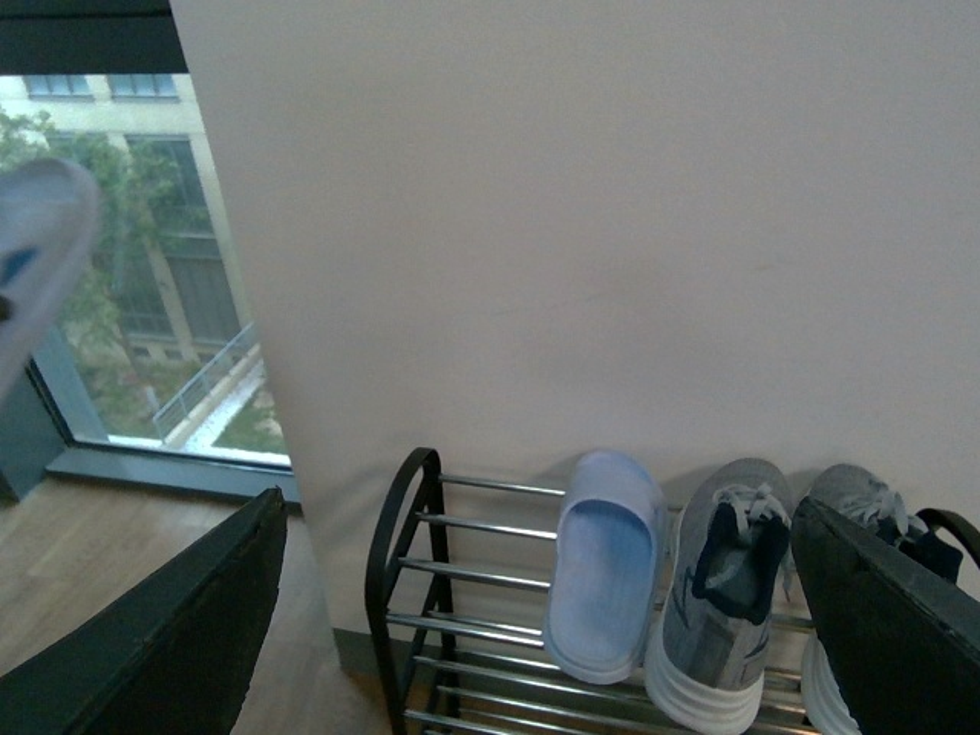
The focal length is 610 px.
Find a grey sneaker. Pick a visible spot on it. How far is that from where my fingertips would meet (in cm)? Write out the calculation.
Where the fingertips would meet: at (538, 511), depth ≈ 10.0 cm
Grey sneaker: at (709, 642), depth ≈ 39.0 cm
Ahead = object depth - fingertip depth = 39.0 - 10.0 = 29.0 cm
Right of the fingertips ≈ 13.3 cm
Down from the fingertips ≈ 15.0 cm
Total distance = √(ahead² + right² + down²) = √(29.0² + 13.3² + 15.0²) = 35.3 cm
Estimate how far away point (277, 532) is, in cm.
9.5
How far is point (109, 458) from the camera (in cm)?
147.3
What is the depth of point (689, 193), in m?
0.483
